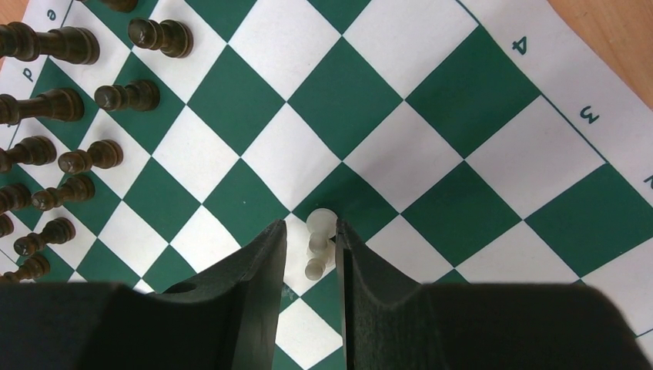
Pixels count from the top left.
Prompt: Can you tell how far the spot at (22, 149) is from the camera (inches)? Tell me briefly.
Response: In camera coordinates, the spot at (22, 149) has a depth of 7.0in.

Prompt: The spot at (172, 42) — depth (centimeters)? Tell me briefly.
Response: In camera coordinates, the spot at (172, 42) has a depth of 14.3cm.

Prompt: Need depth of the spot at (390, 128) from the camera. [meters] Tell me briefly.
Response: The z-distance from the camera to the spot at (390, 128) is 0.143m.

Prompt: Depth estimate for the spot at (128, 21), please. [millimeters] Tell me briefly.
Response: The distance between the lens and the spot at (128, 21) is 156mm.

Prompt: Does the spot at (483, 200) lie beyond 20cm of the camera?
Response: no

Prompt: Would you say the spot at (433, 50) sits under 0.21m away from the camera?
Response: yes

